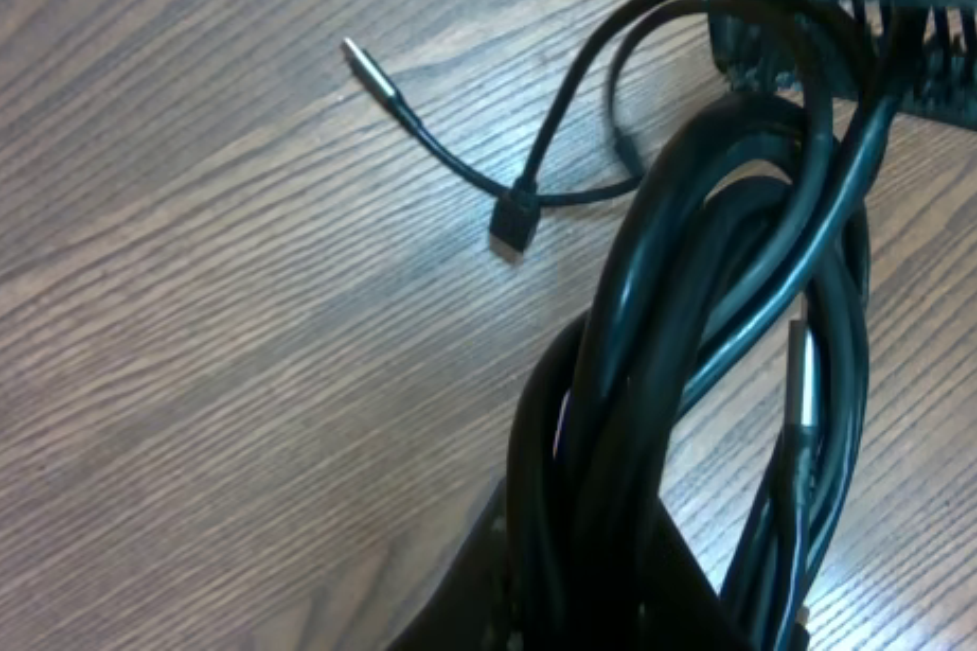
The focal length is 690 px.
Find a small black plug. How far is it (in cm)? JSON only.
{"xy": [513, 223], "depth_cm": 27.8}
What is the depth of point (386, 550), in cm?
26.5
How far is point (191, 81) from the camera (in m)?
0.267
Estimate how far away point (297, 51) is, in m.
0.273
